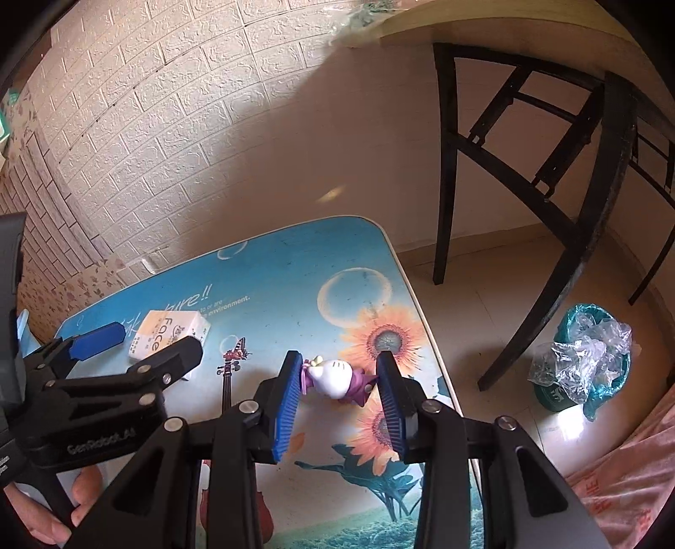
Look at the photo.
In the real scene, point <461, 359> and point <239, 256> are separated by 67.3 centimeters, point to point.
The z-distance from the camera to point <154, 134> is 42.8 centimeters.
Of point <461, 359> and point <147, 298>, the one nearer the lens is point <147, 298>.
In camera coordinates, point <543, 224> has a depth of 81.2 centimeters.
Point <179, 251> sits 71.1 centimeters from the camera.
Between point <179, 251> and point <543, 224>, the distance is 138.7 centimeters.
